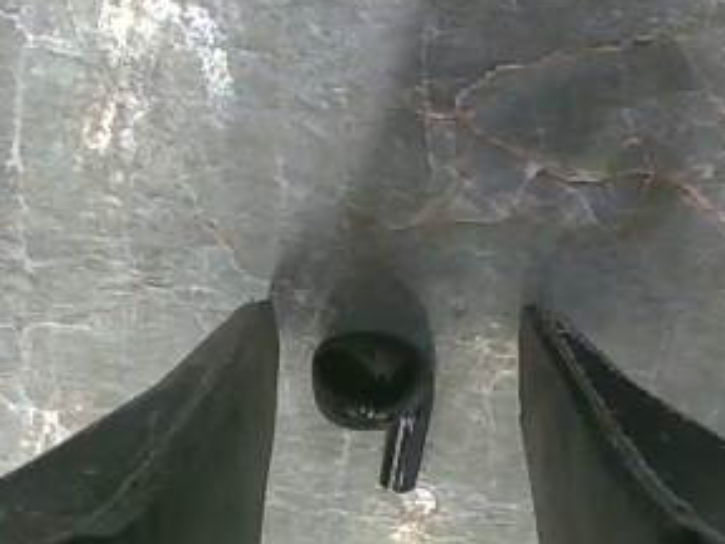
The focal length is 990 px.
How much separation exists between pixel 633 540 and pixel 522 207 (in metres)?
0.074

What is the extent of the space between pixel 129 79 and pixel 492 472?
85 mm

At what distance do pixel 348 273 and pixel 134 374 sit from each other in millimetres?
41

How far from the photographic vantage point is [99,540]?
0.224 ft

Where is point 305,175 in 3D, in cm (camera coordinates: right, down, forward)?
(-0.8, -1.4, 14.5)

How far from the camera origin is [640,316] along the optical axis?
0.149 m

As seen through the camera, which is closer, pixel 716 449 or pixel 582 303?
pixel 716 449

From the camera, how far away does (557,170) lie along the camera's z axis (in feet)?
0.458

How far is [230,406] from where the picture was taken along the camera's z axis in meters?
0.109

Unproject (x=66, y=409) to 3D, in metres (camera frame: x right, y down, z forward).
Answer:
(-0.050, 0.023, 0.171)

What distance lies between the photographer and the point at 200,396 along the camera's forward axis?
0.107m

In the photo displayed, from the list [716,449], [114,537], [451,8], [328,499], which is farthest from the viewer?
[328,499]

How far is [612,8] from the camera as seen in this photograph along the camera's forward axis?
0.128 meters

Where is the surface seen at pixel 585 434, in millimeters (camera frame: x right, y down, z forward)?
(21, 15, 95)

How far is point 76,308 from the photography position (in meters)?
0.161

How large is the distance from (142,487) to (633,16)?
0.087 m

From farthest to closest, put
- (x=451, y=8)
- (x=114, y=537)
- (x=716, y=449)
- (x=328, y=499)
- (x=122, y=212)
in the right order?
1. (x=328, y=499)
2. (x=122, y=212)
3. (x=451, y=8)
4. (x=716, y=449)
5. (x=114, y=537)

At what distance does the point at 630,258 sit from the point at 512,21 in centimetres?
4.0

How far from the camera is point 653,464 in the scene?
8.7 centimetres

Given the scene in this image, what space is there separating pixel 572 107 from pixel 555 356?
0.122 feet

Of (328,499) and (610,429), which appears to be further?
(328,499)

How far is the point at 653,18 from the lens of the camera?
12.8cm

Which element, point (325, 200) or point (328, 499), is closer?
point (325, 200)
